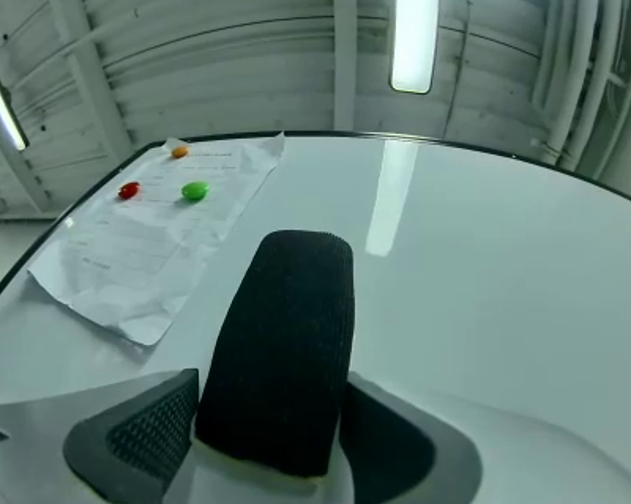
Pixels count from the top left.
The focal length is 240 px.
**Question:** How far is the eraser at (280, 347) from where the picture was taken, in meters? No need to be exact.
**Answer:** Roughly 0.10 m.

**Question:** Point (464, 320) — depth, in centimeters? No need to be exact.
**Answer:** Roughly 13 cm.

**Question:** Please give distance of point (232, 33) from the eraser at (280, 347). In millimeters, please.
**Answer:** Roughly 1615 mm.

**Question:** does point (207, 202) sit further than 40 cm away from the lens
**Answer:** No.

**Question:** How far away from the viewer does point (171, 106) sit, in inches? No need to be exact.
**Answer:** Roughly 51 in.

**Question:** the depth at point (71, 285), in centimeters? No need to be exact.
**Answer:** Roughly 13 cm.

